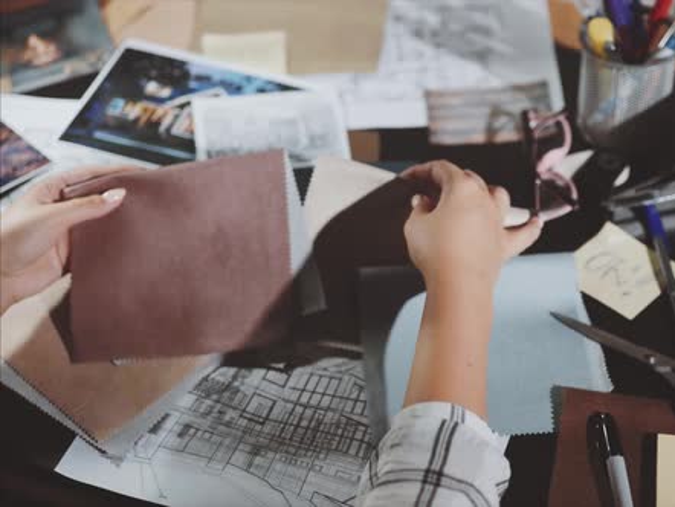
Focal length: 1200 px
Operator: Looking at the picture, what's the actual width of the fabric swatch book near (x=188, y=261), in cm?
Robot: roughly 13.3 cm
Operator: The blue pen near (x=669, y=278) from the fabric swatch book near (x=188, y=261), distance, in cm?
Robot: Looks like 33.5 cm.
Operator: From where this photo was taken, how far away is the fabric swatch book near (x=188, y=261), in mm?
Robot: Looks like 813 mm.
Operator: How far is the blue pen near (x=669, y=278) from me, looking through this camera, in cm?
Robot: 84.7 cm or so.
